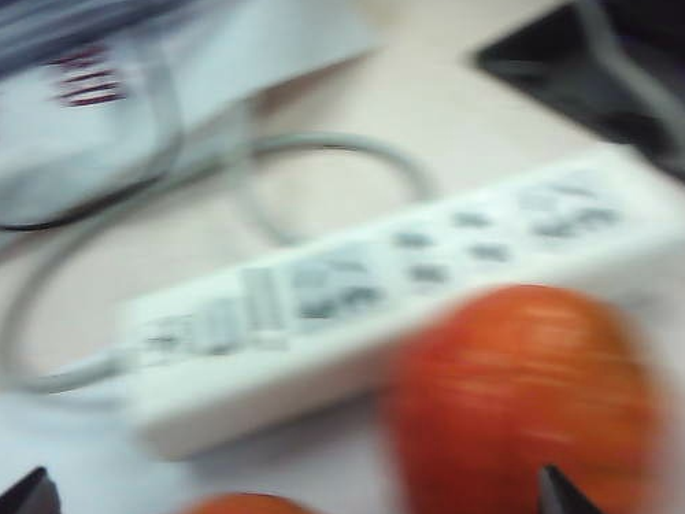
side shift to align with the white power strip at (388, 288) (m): right: 0.019
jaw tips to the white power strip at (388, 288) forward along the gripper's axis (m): 0.110
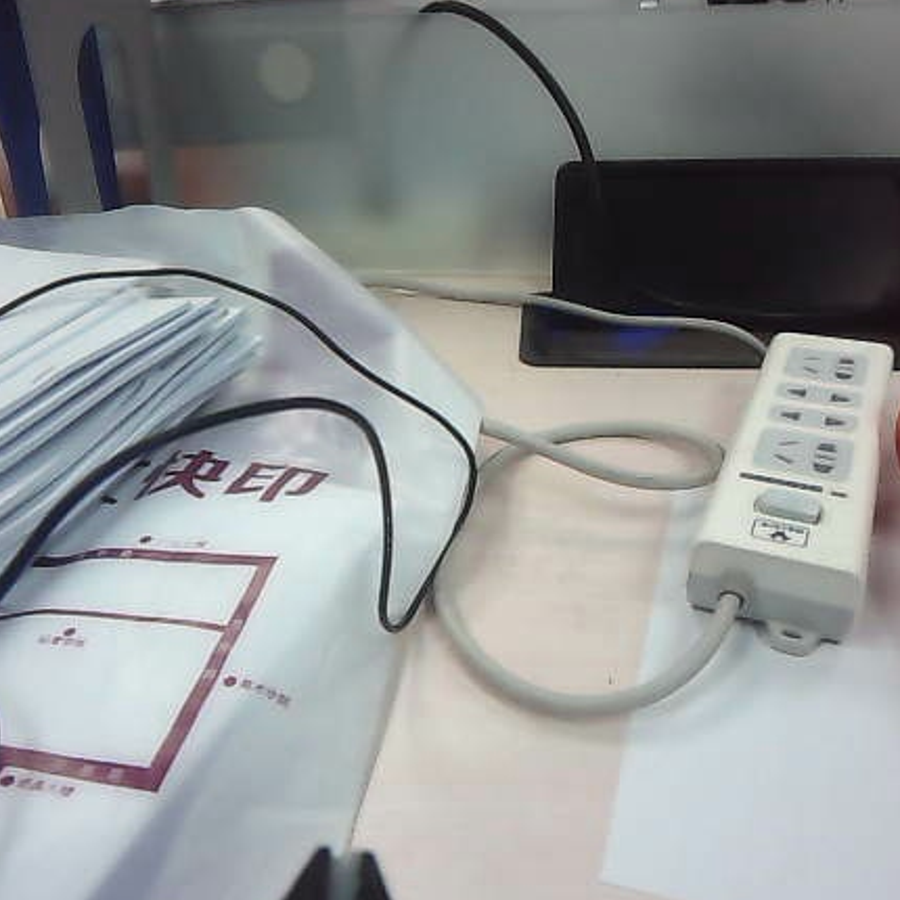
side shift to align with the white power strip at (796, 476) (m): right: 0.143
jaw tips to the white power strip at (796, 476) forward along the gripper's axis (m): 0.254
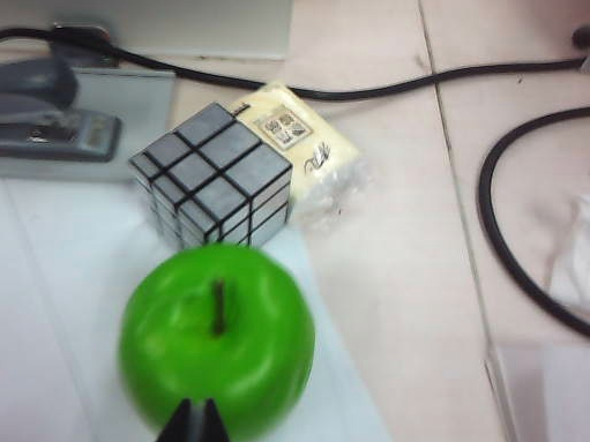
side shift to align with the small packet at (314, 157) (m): right: 0.043
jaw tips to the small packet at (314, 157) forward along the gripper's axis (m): 0.197
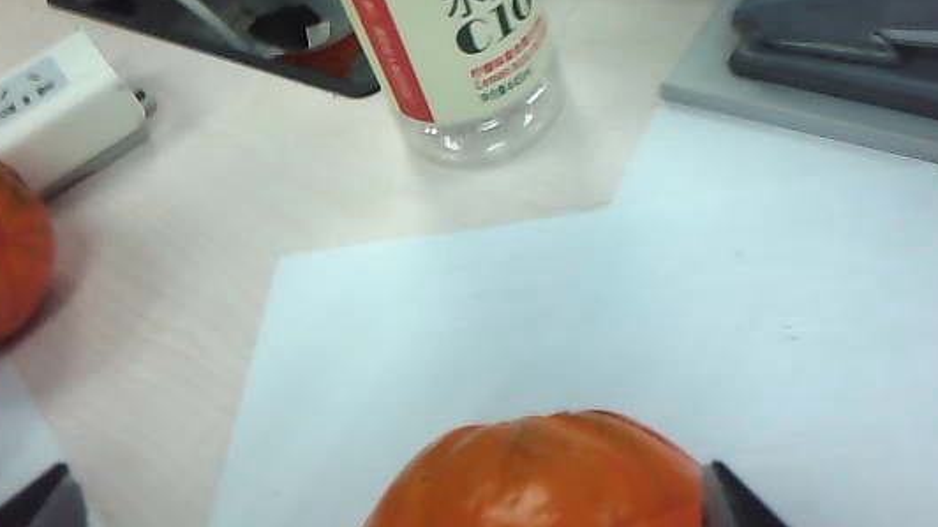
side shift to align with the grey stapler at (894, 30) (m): right: 0.131
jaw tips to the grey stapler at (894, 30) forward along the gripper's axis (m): 0.161
